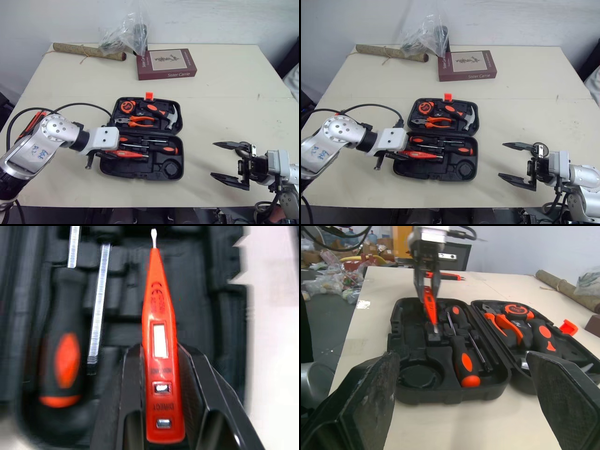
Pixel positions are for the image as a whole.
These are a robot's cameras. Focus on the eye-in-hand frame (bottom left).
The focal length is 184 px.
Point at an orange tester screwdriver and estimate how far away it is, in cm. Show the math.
Pixel: (159, 343)
Edges: (142, 337), (175, 335)
Size in the image = √((175 - 142)² + (337 - 335)²) = 33 px
Real size ≈ 1.7 cm
Distance = focal length · real size / size in the image = 184 · 1.7 / 33 = 9.5 cm
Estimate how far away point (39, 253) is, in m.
0.124
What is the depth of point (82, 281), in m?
0.132
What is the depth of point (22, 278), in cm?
12.1
